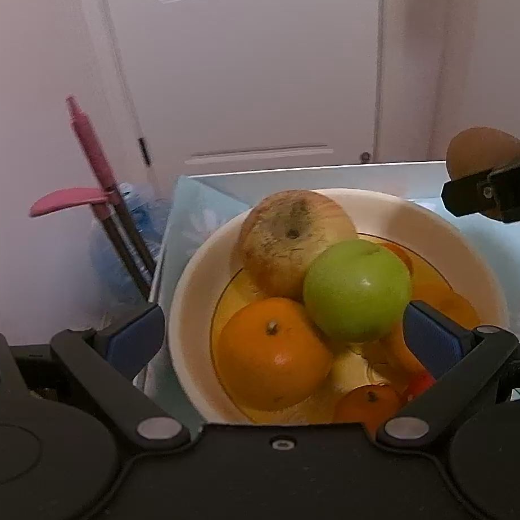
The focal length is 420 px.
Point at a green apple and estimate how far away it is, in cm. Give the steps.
Location: (357, 291)
Opposite edges: (319, 328), (394, 253)
Apparent size = sqrt((394 - 319)^2 + (328 - 253)^2) = 106 px
Real size ≈ 5.0 cm
Depth = focal length * real size / apparent size = 420 * 5.0 / 106 = 19.8 cm
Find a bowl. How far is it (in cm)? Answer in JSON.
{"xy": [480, 262], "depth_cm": 24.8}
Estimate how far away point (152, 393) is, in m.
0.20
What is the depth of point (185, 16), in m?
1.03
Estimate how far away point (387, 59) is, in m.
1.13
